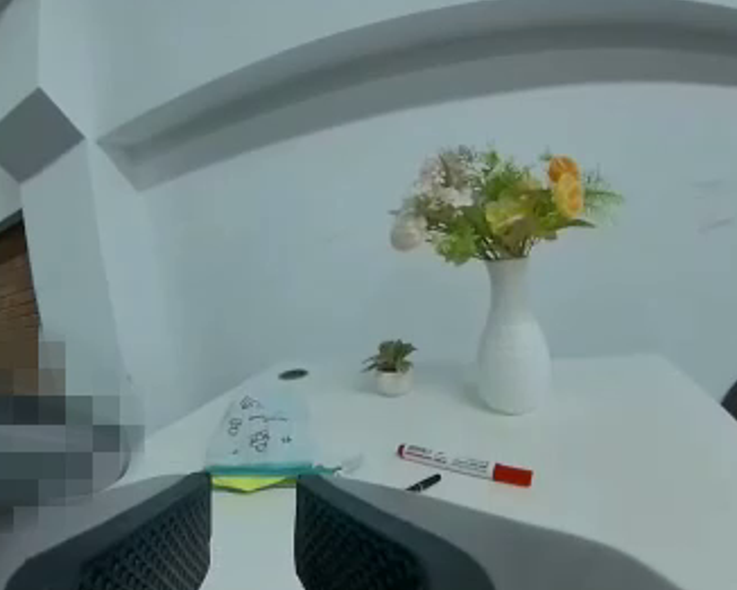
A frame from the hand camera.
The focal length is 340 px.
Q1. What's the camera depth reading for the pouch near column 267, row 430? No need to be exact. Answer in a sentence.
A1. It's roughly 38 centimeters from the lens.

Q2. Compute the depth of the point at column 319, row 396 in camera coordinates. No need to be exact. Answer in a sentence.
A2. The point at column 319, row 396 sits about 58 centimeters away.

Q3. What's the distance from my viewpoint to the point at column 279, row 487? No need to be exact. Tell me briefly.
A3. Maybe 33 centimeters.

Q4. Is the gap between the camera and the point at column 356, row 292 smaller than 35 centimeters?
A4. No.

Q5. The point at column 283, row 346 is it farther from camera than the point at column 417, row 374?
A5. Yes.

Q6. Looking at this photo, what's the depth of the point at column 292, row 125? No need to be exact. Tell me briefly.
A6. 81 centimeters from the camera.

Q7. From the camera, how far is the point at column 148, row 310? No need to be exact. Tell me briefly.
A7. Approximately 85 centimeters.

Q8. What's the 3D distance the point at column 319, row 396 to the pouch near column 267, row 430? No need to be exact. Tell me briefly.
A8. Approximately 20 centimeters.

